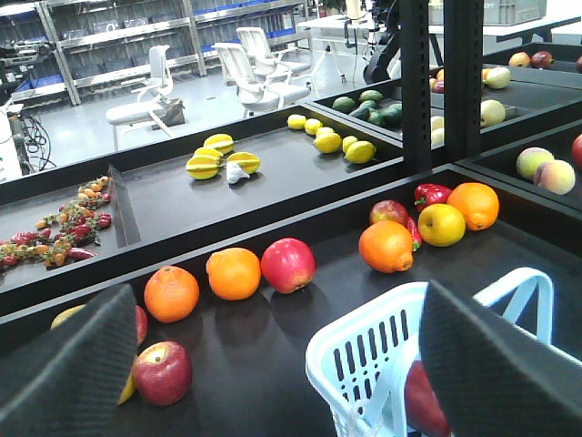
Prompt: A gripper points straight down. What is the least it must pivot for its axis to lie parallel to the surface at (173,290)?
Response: 39 deg

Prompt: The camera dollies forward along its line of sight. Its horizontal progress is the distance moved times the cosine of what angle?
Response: 29 deg

